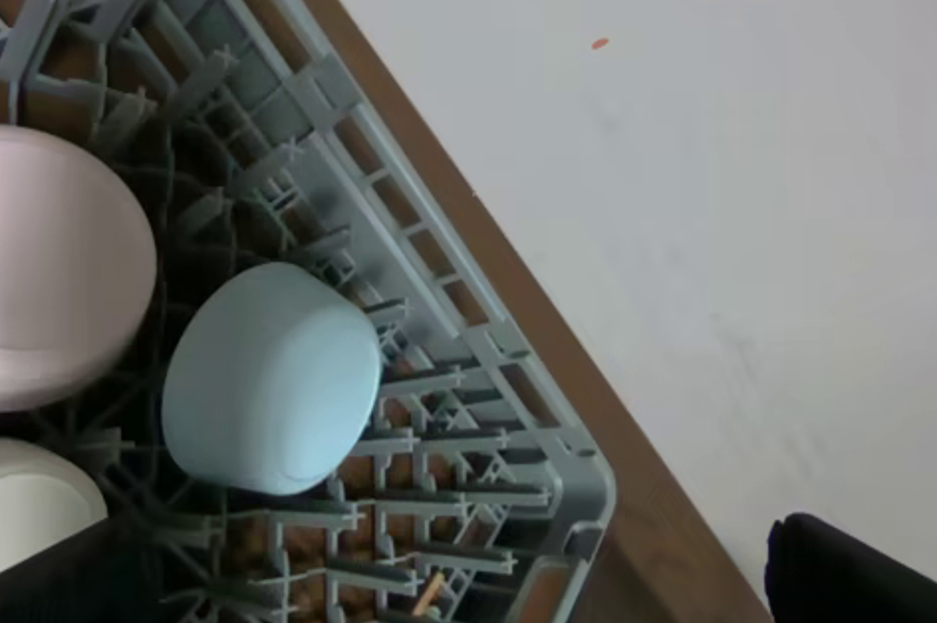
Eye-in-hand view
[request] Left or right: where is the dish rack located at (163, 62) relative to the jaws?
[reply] left
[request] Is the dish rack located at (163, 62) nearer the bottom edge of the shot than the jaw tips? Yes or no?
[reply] No
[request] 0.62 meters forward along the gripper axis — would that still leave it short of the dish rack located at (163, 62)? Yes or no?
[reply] No
